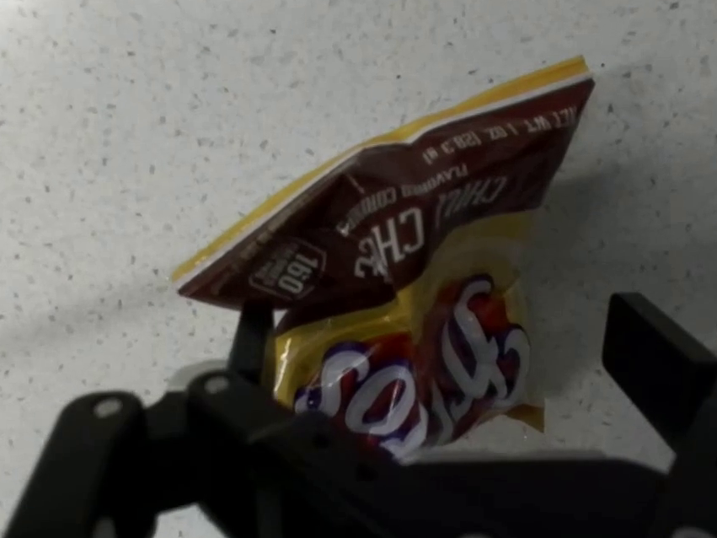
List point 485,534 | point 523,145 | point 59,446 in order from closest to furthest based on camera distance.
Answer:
point 485,534, point 59,446, point 523,145

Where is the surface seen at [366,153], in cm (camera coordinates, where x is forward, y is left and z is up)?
(15.6, -0.2, 2.9)

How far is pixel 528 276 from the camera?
0.726 feet

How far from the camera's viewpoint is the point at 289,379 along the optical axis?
182 mm

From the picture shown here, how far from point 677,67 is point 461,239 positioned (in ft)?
0.325

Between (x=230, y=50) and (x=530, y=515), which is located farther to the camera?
(x=230, y=50)

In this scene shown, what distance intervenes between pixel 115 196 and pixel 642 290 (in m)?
0.189

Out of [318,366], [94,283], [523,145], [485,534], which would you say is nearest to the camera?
[485,534]

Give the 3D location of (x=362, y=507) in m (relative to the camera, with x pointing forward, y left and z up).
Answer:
(0.078, 0.000, -0.030)

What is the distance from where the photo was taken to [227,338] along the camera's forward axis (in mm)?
229

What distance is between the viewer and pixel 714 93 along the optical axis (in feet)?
0.662

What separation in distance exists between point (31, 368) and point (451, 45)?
0.641 feet

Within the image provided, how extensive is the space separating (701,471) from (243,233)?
11.1 cm

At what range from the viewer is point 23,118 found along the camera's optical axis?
0.204 m

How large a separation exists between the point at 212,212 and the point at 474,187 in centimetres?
9.9

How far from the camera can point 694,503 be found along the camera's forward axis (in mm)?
78

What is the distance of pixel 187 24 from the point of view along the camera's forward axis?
19.4 centimetres

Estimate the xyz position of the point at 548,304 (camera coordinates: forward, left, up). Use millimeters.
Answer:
(225, -67, -13)

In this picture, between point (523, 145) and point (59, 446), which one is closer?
point (59, 446)

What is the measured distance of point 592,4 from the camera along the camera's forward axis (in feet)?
0.633

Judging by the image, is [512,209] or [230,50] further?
[230,50]

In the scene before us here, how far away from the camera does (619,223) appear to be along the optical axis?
215 mm

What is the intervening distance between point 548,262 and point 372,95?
0.277ft
